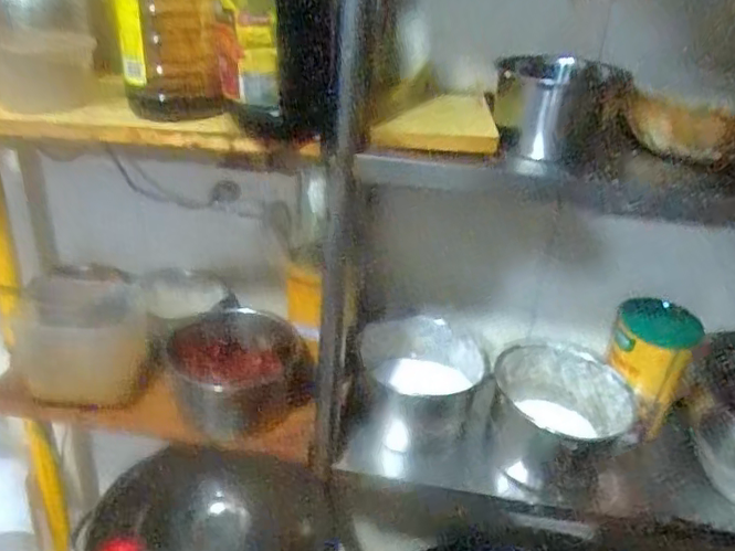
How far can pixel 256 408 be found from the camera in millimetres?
867

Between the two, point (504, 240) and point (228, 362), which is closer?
point (504, 240)

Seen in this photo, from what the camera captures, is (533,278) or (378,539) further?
(378,539)

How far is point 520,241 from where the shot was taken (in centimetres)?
81.4

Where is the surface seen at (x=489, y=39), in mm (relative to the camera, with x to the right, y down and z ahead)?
(164, -320, 860)

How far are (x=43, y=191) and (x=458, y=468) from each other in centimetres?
76.9

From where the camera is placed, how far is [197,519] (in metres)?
0.987

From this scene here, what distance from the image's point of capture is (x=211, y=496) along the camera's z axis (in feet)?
3.324

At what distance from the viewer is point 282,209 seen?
94.3cm

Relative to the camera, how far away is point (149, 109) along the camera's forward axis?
65.5cm

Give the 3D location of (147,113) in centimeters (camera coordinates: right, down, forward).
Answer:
(-23.2, -17.1, 66.1)

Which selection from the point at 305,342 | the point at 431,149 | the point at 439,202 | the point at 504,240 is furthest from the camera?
the point at 305,342

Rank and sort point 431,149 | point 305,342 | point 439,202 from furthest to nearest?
point 305,342 > point 439,202 > point 431,149

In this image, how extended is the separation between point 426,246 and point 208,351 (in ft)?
1.154

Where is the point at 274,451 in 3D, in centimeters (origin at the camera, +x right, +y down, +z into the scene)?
(-12.3, 23.2, 82.3)

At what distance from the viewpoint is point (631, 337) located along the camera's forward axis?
815 mm

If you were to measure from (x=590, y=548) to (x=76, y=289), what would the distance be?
2.988ft

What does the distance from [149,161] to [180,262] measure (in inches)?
9.88

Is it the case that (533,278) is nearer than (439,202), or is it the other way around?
(439,202)

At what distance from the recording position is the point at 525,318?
3.095 ft

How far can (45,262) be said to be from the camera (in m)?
1.035

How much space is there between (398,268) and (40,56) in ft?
1.555

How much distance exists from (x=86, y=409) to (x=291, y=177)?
42.0 cm
